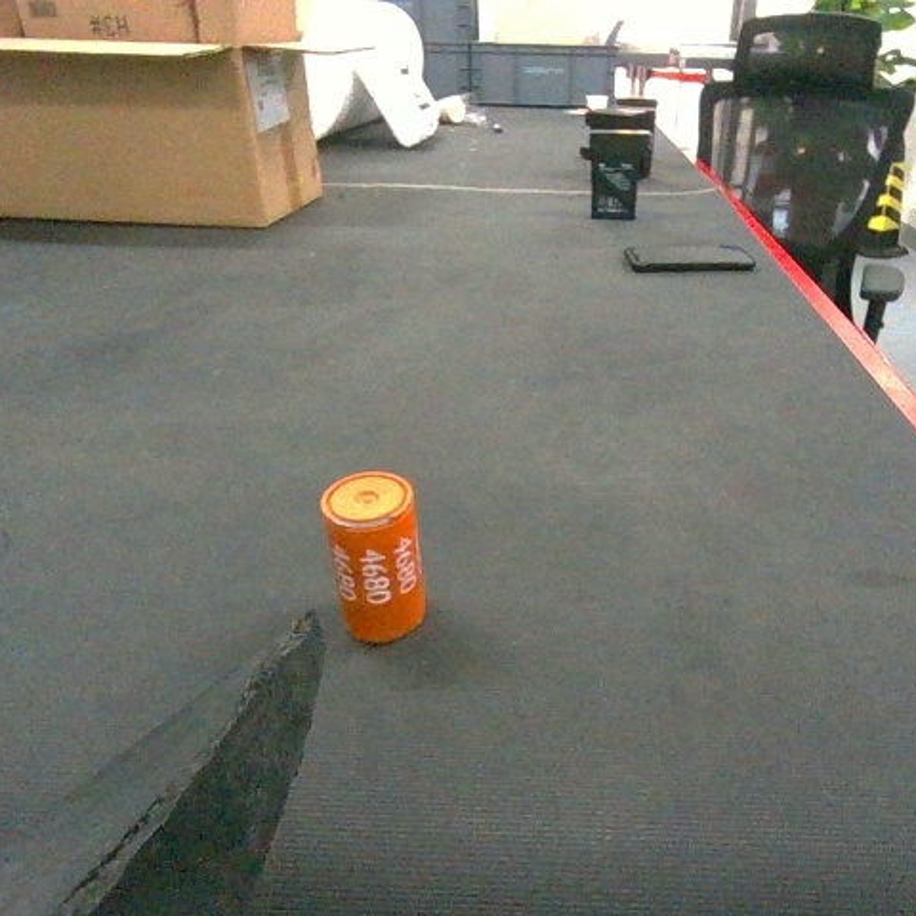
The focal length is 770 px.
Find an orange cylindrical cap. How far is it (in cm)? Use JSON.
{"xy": [367, 506], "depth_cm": 37.4}
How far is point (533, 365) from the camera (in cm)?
73.8
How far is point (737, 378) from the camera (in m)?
0.721
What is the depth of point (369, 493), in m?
0.383
